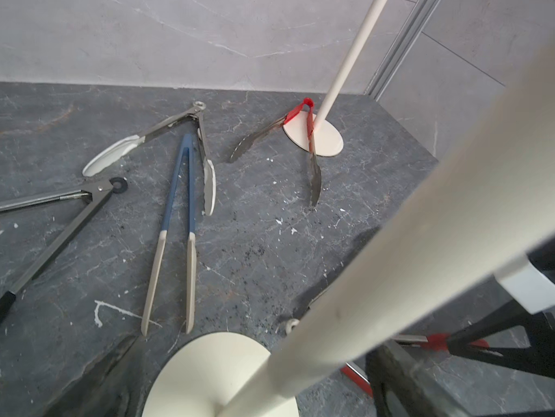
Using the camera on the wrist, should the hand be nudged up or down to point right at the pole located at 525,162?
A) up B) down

A)

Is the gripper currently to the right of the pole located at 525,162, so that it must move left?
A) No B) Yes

A)

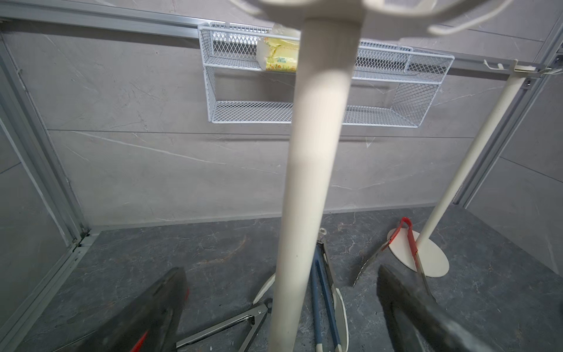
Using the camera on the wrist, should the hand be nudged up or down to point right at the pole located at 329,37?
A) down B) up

B)

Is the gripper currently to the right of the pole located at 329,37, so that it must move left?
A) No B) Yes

A)

